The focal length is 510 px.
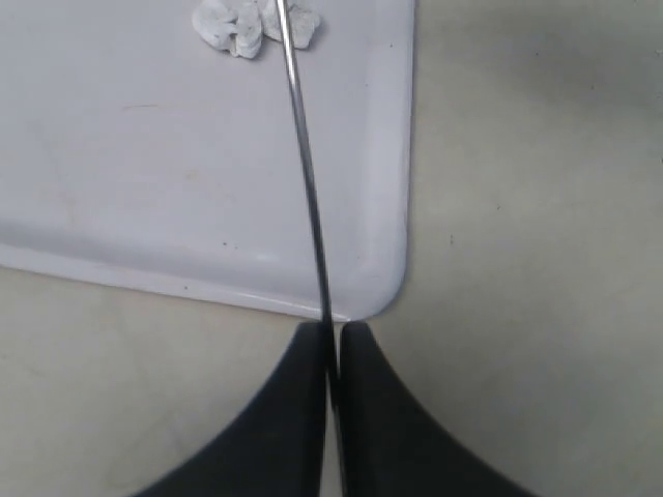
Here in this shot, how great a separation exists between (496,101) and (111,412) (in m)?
0.24

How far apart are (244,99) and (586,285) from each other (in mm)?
197

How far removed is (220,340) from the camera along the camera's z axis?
0.18 metres

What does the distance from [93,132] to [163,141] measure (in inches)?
0.94

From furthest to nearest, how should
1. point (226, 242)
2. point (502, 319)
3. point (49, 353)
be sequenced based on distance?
point (502, 319), point (226, 242), point (49, 353)

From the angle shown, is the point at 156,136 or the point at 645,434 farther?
the point at 645,434

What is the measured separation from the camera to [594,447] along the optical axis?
235 millimetres

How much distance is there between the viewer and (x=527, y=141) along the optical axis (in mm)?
287

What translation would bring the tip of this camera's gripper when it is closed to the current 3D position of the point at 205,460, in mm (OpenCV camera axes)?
(-18, -2, -53)

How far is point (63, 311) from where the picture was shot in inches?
6.51

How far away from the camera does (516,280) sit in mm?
249

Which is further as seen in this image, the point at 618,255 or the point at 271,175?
the point at 618,255

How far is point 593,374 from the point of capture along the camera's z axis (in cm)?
25.0

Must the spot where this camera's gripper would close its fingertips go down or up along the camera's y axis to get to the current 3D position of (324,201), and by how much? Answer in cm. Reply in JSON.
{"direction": "up", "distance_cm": 4.2}

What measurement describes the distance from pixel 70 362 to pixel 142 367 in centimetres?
2.1

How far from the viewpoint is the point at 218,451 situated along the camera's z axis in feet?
0.23

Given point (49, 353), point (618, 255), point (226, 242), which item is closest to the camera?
point (49, 353)

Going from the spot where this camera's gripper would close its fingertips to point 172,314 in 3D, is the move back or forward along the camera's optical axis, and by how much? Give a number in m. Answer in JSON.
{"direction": "forward", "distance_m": 0.059}

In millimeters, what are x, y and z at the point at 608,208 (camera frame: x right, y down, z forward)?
(161, -10, 297)

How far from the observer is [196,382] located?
0.574ft

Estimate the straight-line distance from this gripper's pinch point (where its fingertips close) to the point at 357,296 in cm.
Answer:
8.8

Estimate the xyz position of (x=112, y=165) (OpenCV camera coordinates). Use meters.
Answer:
(-0.078, -0.022, 0.185)

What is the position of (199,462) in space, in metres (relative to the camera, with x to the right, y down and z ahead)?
(-0.017, 0.030, 0.066)

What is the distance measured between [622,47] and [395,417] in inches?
14.94

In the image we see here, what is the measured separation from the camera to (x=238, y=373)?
181 millimetres

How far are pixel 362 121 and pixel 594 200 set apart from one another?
5.89 inches

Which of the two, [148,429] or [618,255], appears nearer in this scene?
[148,429]
